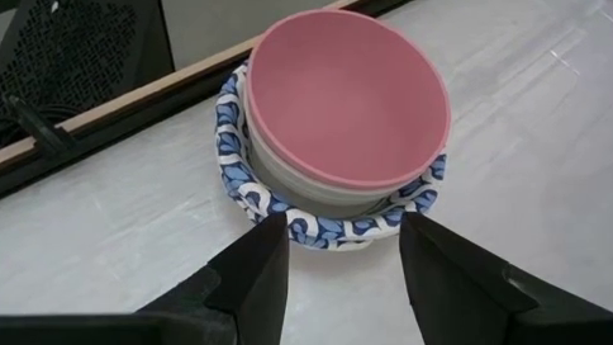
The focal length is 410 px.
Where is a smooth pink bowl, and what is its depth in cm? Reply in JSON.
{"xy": [348, 98], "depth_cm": 32.3}
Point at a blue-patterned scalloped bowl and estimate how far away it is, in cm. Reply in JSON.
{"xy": [321, 232], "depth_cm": 27.8}
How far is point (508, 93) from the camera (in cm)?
46.2
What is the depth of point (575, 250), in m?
0.376
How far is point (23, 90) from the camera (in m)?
0.656
